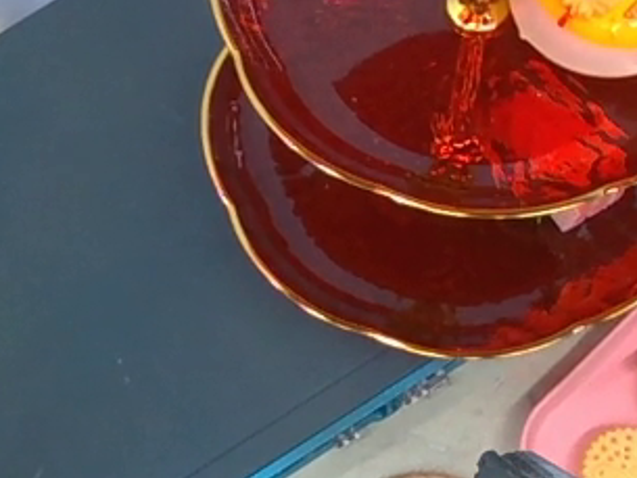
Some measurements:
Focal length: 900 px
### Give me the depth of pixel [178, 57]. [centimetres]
48.7 centimetres

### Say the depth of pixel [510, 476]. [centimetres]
13.0 centimetres

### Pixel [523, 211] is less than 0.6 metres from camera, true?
yes

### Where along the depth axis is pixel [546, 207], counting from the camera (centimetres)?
28.6 centimetres

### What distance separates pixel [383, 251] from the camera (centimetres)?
40.6 centimetres

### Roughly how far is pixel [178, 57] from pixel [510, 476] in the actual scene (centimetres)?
39.4 centimetres

